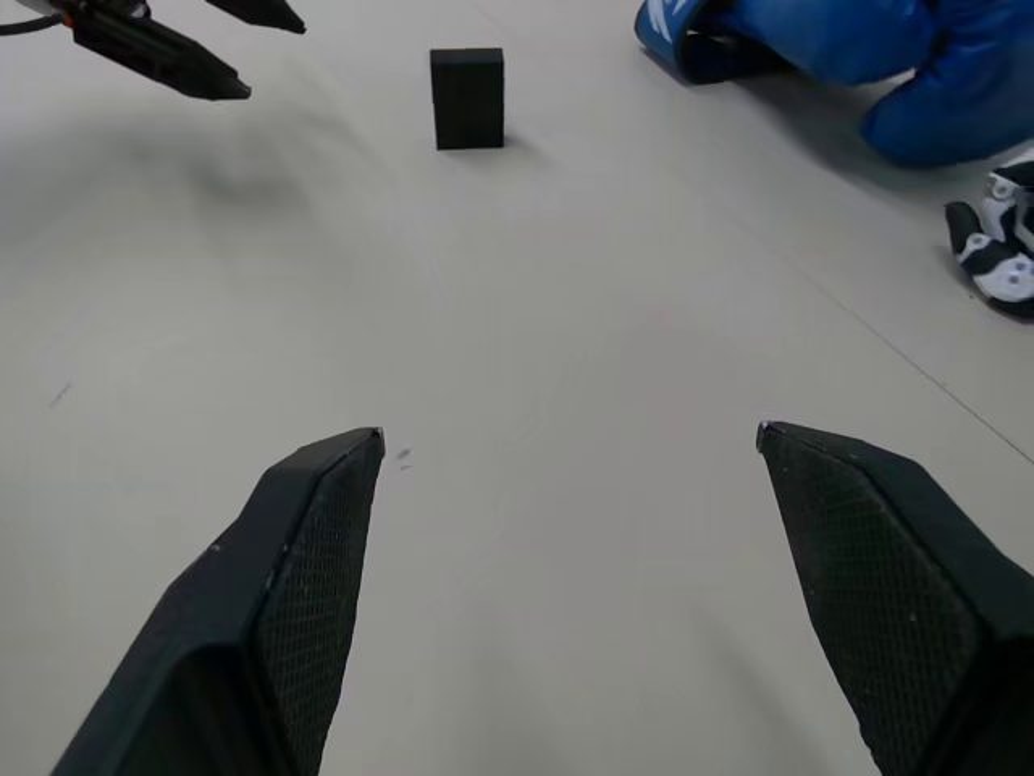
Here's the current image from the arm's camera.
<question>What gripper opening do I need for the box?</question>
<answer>4.0 cm</answer>
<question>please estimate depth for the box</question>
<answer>35.9 cm</answer>
